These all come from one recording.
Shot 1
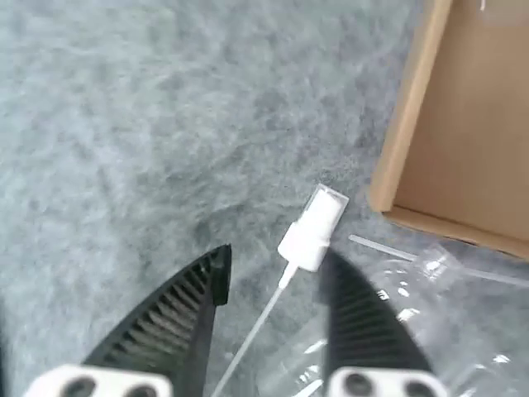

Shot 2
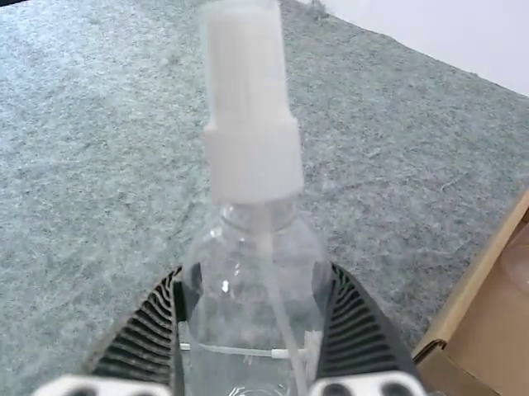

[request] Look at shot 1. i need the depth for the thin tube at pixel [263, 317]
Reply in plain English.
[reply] The camera is 21.2 cm from the thin tube at pixel [263, 317].
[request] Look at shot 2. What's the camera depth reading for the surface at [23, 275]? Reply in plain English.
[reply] The surface at [23, 275] sits about 25.4 cm away.
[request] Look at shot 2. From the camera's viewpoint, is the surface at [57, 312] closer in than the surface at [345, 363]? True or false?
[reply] false
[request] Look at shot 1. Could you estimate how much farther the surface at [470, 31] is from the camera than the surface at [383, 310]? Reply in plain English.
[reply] 7.8 cm behind.
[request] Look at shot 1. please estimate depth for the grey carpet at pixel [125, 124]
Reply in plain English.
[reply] 21.2 cm, roughly.
